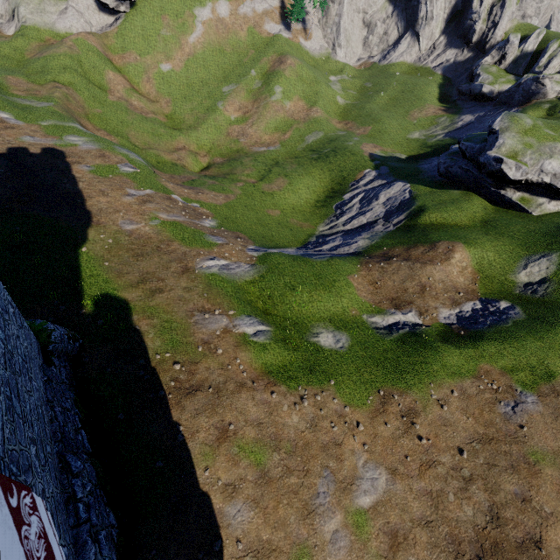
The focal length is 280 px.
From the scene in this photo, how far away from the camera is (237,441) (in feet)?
41.4

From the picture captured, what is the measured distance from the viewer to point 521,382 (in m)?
16.5

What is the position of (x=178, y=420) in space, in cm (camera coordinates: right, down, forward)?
(-454, 631, 1258)

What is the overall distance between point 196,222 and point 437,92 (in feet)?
190

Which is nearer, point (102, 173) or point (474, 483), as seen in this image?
point (474, 483)

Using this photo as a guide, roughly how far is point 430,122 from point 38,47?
2552 inches

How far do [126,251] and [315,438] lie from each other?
58.7 ft

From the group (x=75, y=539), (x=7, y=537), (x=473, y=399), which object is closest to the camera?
(x=7, y=537)

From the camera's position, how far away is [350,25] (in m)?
62.2

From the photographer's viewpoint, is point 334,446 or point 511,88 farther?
point 511,88

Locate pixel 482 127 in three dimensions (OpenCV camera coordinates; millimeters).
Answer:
(31130, -23465, 43031)

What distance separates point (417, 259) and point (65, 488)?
2619cm

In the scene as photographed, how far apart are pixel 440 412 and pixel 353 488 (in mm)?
6332

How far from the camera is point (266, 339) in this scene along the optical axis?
1728 cm

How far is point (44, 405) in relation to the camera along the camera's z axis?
913 centimetres

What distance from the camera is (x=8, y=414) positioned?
20.0ft

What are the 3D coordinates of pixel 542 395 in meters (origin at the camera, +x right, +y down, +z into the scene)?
(14.91, 6.53, 15.88)

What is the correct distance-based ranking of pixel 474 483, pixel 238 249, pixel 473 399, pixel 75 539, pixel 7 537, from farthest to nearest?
pixel 238 249, pixel 473 399, pixel 474 483, pixel 75 539, pixel 7 537

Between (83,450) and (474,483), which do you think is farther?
(474,483)

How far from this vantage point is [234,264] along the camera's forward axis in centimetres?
2316

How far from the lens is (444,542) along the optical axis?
1174 centimetres

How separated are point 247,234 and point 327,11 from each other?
6454 centimetres

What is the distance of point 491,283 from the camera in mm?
23219
